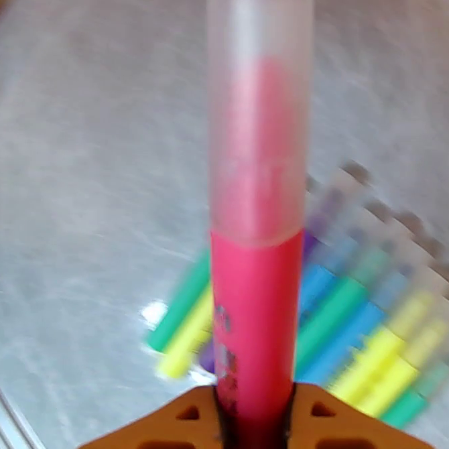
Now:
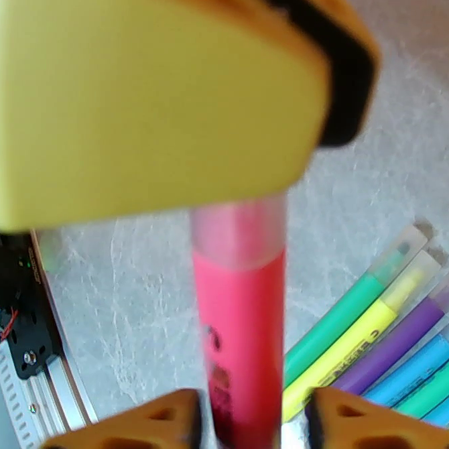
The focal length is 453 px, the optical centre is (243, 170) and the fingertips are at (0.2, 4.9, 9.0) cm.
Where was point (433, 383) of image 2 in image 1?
[320, 313]
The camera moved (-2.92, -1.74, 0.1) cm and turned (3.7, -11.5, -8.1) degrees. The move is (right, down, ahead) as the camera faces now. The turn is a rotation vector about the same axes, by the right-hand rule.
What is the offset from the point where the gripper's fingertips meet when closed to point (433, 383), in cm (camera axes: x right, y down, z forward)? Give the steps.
Same point in image 1: (320, 313)
Lens distortion: too large to triangulate
Depth ≈ 19.4 cm
Right of the camera ≈ 9.6 cm
Down from the camera ≈ 10.8 cm
Offset = (right, down, depth) - fingertips = (9.6, 10.8, 19.4) - (0.2, 4.9, 9.0) = (9.4, 5.9, 10.4) cm
Between the fingers? no
